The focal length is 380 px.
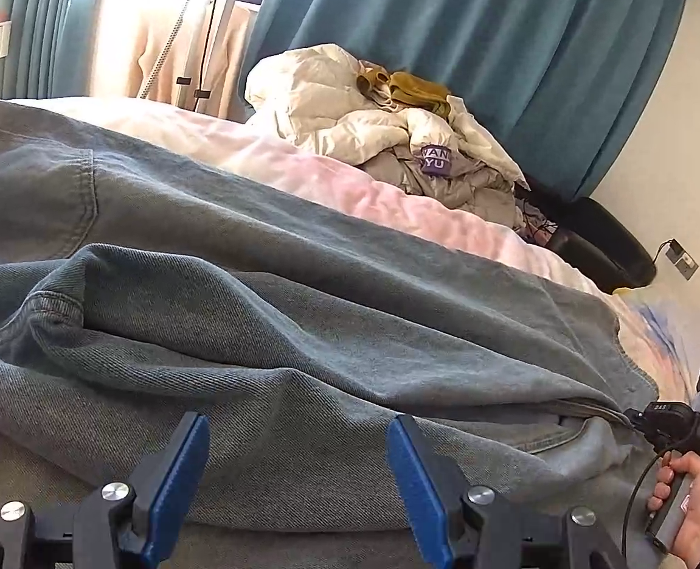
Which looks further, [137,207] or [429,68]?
[429,68]

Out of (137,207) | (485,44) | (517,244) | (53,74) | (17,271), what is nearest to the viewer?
(17,271)

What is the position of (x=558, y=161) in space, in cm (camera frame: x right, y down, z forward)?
(103.6, -61.8, 155.7)

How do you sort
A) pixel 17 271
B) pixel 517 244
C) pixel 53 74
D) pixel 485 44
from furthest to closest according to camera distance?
pixel 485 44 → pixel 53 74 → pixel 517 244 → pixel 17 271

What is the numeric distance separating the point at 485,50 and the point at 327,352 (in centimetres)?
150.0

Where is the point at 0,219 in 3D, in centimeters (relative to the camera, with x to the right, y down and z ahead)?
(-22.0, -5.1, 15.9)

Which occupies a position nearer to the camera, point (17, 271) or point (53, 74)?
point (17, 271)

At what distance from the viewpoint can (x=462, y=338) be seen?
30.1cm

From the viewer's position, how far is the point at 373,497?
0.149m

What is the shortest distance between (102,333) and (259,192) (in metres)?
0.210

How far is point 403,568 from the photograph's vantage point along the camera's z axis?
0.466 ft

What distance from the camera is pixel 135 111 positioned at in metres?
0.323

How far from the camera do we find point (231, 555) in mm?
117

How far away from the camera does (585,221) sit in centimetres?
156.2

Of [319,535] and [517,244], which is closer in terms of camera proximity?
[319,535]

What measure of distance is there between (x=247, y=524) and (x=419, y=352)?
0.540ft

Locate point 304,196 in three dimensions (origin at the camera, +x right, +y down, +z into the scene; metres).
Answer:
(-0.042, -0.087, 0.359)

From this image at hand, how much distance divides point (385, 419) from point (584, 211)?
1.906 meters

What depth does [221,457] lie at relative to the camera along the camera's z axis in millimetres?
126

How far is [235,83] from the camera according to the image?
3.780 ft

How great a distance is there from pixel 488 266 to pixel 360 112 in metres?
0.708

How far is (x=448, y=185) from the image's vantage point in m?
0.974

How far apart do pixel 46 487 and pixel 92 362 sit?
0.057 metres
